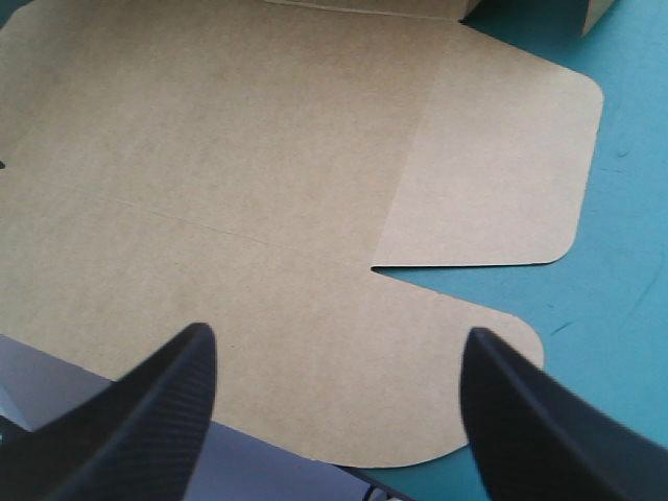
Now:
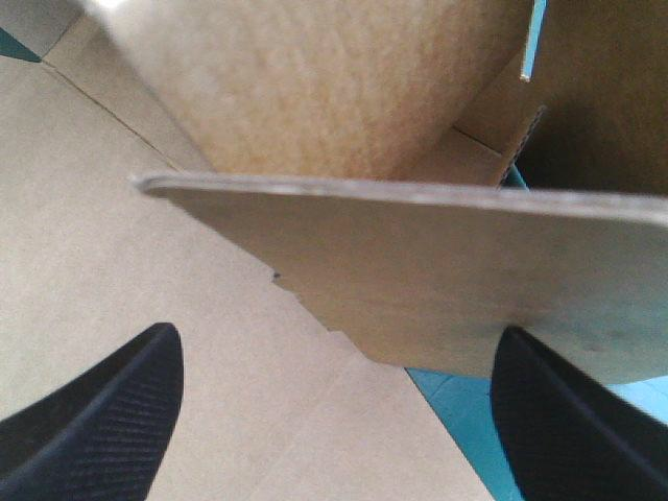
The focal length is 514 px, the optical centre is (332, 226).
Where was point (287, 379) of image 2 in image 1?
[399, 82]
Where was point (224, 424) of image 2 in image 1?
[365, 120]
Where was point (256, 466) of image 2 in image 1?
[398, 132]
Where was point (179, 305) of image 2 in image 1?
[301, 70]
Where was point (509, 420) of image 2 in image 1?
on the gripper
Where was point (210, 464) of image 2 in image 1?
[364, 144]
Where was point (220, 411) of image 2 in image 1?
[359, 114]
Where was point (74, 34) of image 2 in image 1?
out of view
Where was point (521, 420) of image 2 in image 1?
on the gripper
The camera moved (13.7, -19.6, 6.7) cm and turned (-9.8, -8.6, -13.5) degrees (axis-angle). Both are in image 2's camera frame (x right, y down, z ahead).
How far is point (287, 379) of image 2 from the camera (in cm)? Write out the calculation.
Same point in image 1: (399, 82)
Lens distortion: small
Without the rotation = (399, 82) rotated by (9.8, 8.6, 13.5) degrees = (533, 6)
Disparity in y = 6 - 379 = -373 px
Pixels from centre = 6 - 226 = -220 px
Depth = (focal length * move down - pixels from centre * move ahead) / disparity = (514 * (-19.6) - (-220) * 6.7) / (-373) = (-10074.4 - (-1474)) / (-373) = -8600.4 / (-373) = 23.1 cm
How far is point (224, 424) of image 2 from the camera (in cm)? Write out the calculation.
Same point in image 1: (365, 120)
Lens distortion: small
Without the rotation = (365, 120) rotated by (9.8, 8.6, 13.5) degrees = (484, 42)
Disparity in y = 42 - 424 = -382 px
Pixels from centre = 42 - 226 = -184 px
Depth = (focal length * move down - pixels from centre * move ahead) / disparity = (514 * (-19.6) - (-184) * 6.7) / (-382) = (-10074.4 - (-1232.8)) / (-382) = -8841.6 / (-382) = 23.1 cm
